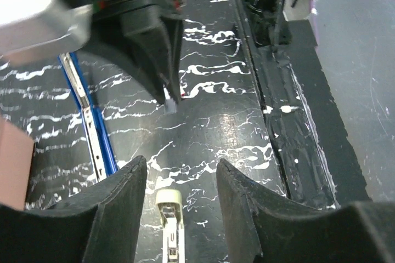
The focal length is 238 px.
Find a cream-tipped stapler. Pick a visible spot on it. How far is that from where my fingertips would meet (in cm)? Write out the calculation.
Where the fingertips would meet: at (180, 162), depth: about 14.9 cm
Cream-tipped stapler: at (171, 219), depth: about 29.6 cm
Ahead = object depth - fingertip depth = 29.6 - 14.9 = 14.7 cm
Right of the fingertips: about -1.4 cm
Down from the fingertips: about 9.0 cm
Straight-line distance = sqrt(ahead^2 + right^2 + down^2) = sqrt(14.7^2 + (-1.4)^2 + 9.0^2) = 17.3 cm
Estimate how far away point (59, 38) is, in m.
0.101
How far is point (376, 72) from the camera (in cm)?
42.2
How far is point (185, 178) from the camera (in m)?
0.371
